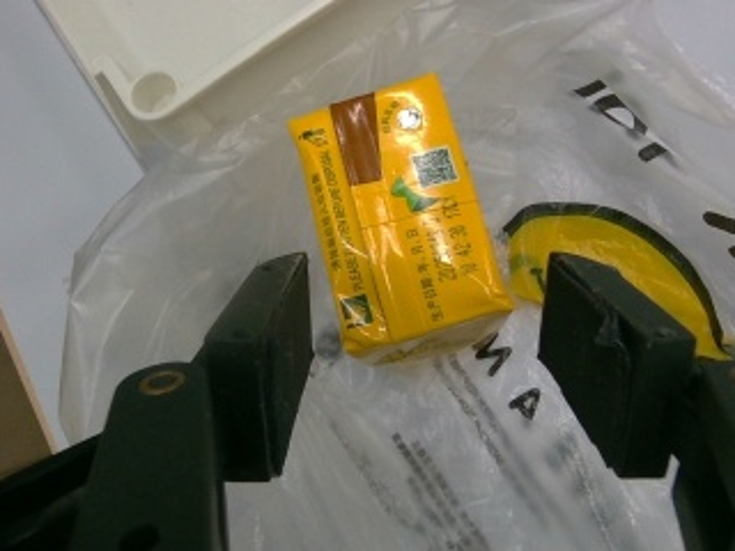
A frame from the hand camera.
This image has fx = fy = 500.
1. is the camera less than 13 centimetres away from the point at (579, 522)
No.
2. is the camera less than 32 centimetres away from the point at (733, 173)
Yes.
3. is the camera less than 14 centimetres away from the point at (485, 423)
No.
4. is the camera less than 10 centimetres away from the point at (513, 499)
No.
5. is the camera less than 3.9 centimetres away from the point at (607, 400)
No.
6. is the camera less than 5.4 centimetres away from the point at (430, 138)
No.
